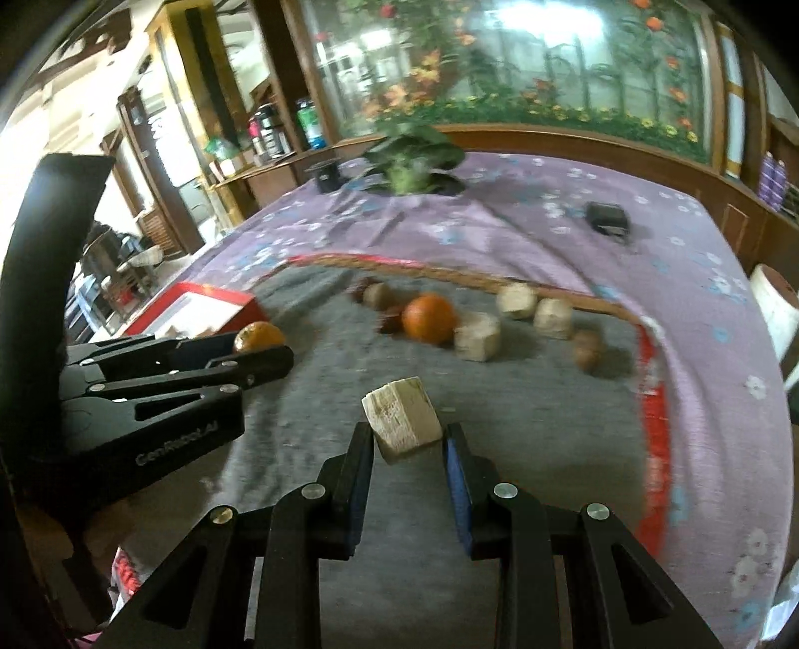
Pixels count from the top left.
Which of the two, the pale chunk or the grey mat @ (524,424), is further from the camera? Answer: grey mat
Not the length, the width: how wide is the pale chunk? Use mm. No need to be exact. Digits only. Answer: 24
